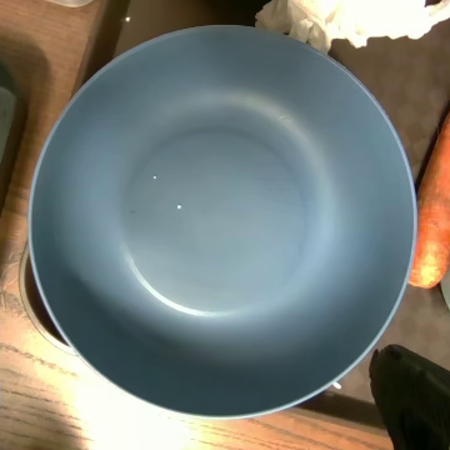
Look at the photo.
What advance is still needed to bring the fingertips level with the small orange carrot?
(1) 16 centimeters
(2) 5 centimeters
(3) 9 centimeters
1

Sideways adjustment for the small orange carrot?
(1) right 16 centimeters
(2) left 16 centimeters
1

